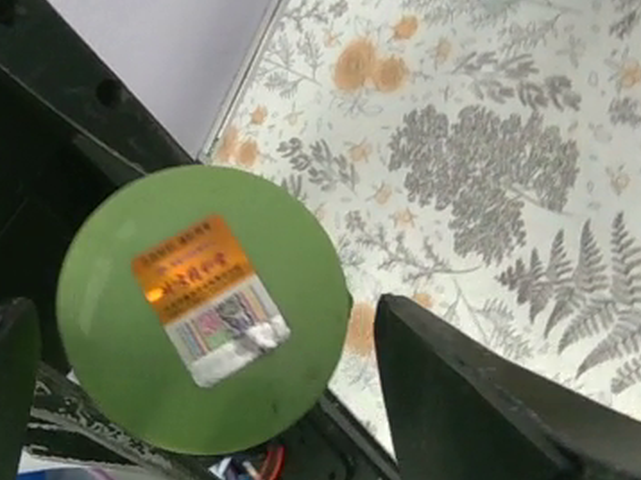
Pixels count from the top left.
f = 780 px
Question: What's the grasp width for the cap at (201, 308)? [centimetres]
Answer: 4.9 cm.

